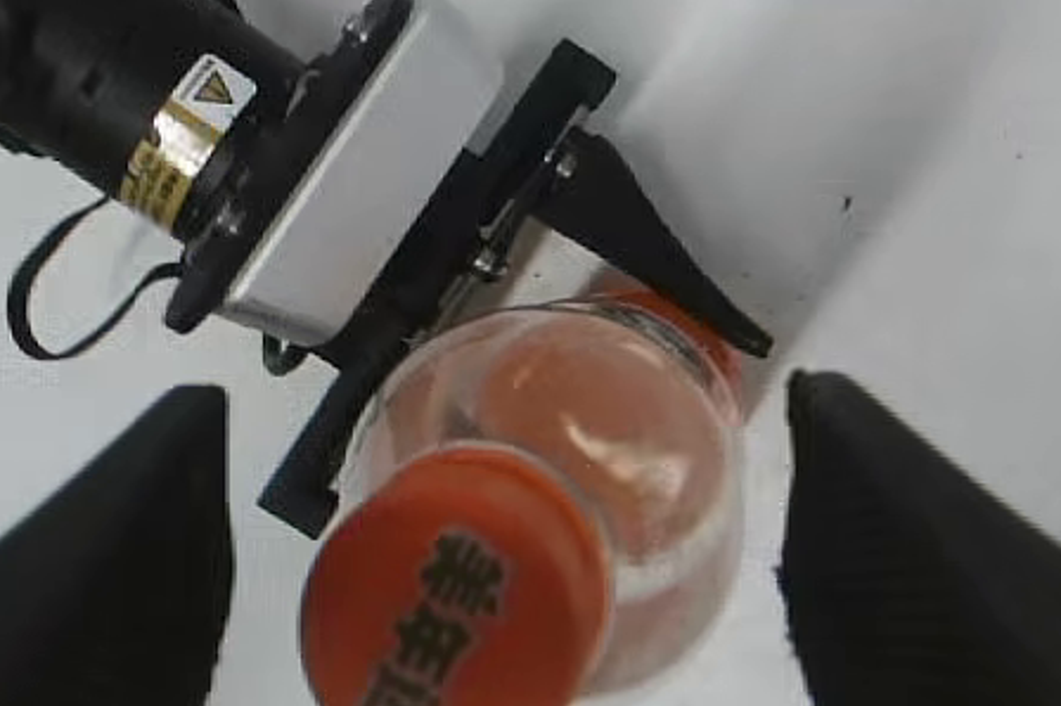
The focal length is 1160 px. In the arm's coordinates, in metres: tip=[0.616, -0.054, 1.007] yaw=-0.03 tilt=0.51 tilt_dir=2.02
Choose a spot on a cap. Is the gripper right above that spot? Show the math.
Cap: pixel (453, 643)
Where the gripper would land: (507, 475)
Error right in the picture ≈ -0.003 m
Error up in the picture ≈ -0.014 m
Picture right, in the arm's axes = (cos(yaw), sin(yaw)) = (cos(-0.03), sin(-0.03)) = (1.000, -0.030)
Picture up, in the arm's axes = (-sin(yaw), cos(yaw)) = (0.030, 1.000)
Move = error right × picture right + error up × picture up = -0.003 × (1.000, -0.030) + (-0.014) × (0.030, 1.000) = (-0.003, -0.014) m
New position = tip + move = (0.616, -0.054) + (-0.003, -0.014) = (0.613, -0.068) m
Distance to move = √((-0.003)² + (-0.014)²) = 0.014 m
Lined up (within 0.02 m)? 0.014 < 0.02, so yes
